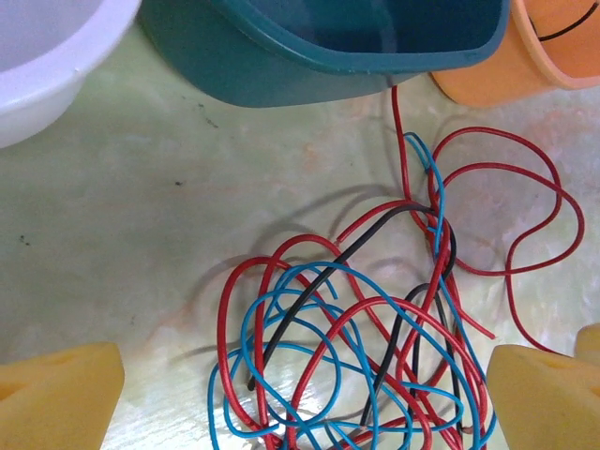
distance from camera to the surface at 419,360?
Estimated at 0.205 m.

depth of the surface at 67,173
Close to 0.124 m.

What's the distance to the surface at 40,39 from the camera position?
Its depth is about 0.119 m.

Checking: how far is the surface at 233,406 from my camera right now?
It's 0.139 m away.

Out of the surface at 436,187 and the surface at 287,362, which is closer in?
Closer: the surface at 287,362

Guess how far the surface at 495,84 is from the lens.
It's 0.214 m away.

